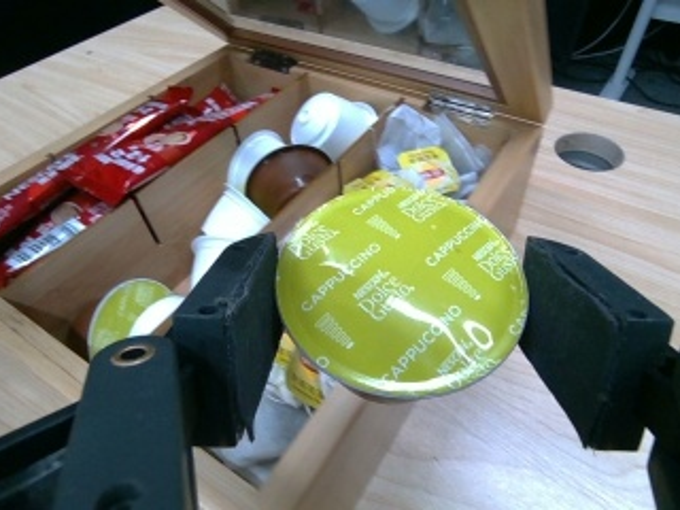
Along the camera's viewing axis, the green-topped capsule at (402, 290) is 85mm out.
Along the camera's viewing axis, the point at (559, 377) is 80mm out.
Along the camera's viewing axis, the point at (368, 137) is 247mm out.
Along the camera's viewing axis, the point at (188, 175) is 243mm out.
